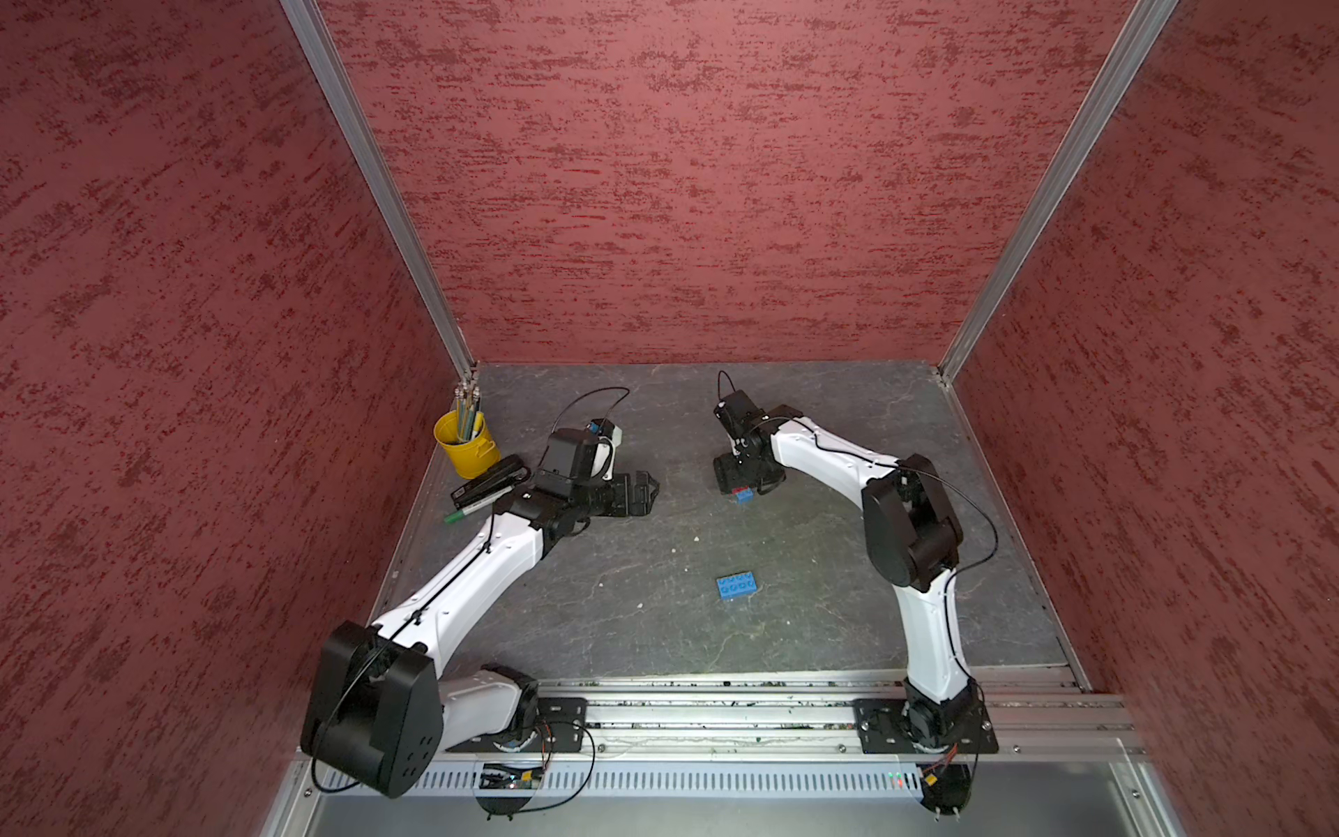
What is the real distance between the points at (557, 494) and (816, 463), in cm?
33.5
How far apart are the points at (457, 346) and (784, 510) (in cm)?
83.6
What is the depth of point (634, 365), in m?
1.25
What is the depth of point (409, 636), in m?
0.43
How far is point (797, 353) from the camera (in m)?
1.24
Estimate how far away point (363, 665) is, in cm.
45.0
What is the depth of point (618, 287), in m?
1.08
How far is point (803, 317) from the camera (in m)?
1.15
